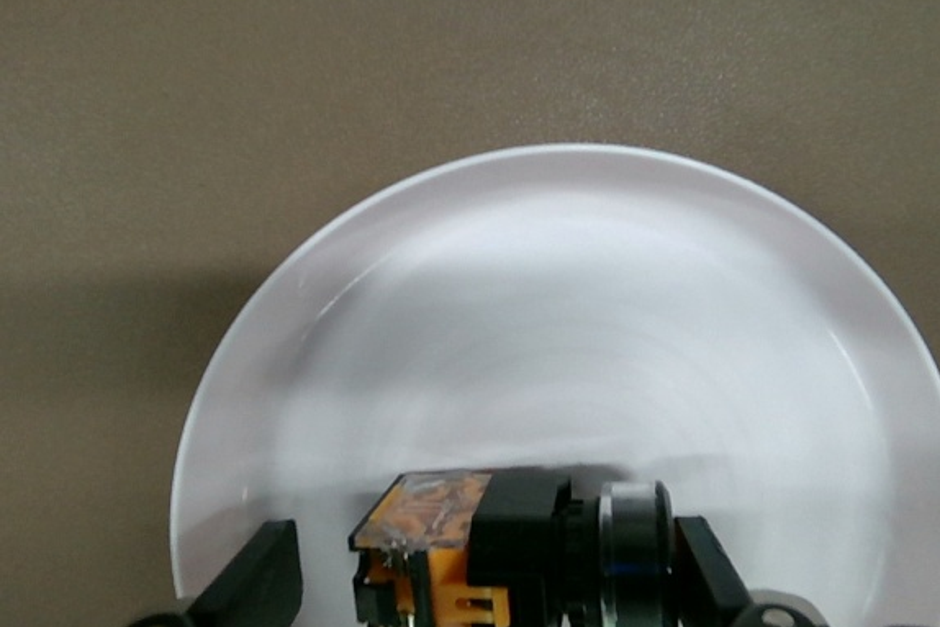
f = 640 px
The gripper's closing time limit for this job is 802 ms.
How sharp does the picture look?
Somewhat soft and grainy
Do you know how far the fingertips are from the orange switch at column 493, row 557? A rough figure will do.
~4cm
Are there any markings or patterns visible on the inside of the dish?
It is plain white, with only faint circular rings and some shiny reflections.
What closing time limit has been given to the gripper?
The gripper's closing time limit is 802 ms.
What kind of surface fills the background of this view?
A plain brownish tabletop or similar surface
